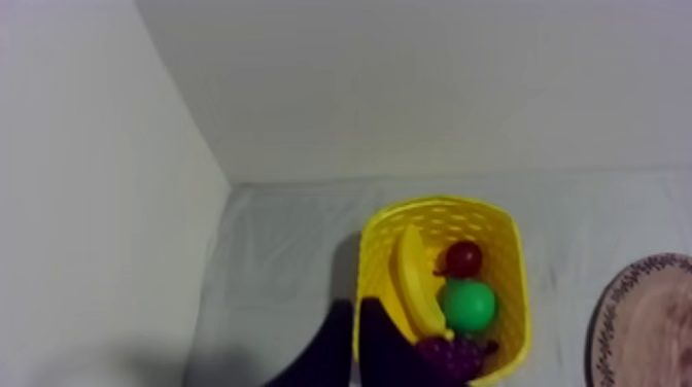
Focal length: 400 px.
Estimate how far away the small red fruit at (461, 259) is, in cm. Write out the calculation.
Physical span: about 5.0 cm
Endpoints: (444, 256), (481, 263)
Span in pixels = sqrt((481 - 444)^2 + (263 - 256)^2) = 38 px
Distance = focal length * physical span / span in pixels = 400 * 5.0 / 38 = 52.6 cm
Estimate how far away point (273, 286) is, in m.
0.565
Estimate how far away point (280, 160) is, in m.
0.643
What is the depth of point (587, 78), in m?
0.460
